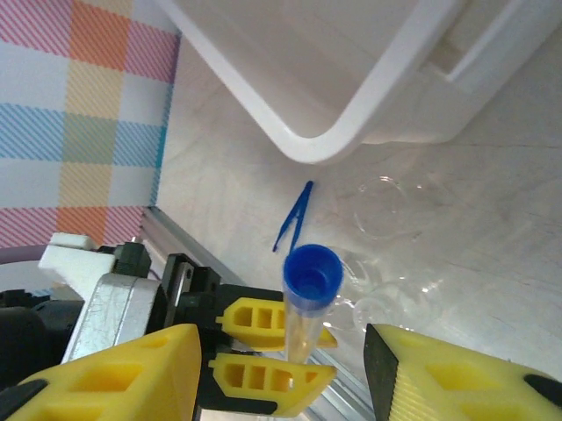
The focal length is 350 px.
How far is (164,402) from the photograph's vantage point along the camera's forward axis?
0.220ft

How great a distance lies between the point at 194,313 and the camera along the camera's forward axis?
0.608 ft

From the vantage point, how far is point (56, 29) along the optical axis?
1.732 ft

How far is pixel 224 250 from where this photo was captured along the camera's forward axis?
1.731 feet

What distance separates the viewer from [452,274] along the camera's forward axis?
288 mm

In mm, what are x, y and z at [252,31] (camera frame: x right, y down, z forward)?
(-23, -168, 318)

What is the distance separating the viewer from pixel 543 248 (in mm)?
243

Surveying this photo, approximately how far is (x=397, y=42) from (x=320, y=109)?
0.098 metres

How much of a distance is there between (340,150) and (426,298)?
206mm

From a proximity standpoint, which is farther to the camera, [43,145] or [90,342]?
[43,145]

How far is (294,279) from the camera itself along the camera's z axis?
9.3 cm

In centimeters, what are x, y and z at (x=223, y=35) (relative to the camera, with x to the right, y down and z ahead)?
(-4.0, -13.3, 25.9)

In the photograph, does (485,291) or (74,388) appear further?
(485,291)

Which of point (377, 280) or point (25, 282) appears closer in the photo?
point (377, 280)

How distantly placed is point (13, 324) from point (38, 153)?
502 millimetres

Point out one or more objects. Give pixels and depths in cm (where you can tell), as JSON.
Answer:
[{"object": "small blue cap", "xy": [312, 274], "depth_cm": 9.4}, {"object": "round clear glass dish", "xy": [386, 211]}, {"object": "big see-through plastic box", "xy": [351, 123]}]

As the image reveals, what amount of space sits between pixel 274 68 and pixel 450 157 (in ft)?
0.533

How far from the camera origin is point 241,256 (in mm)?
496
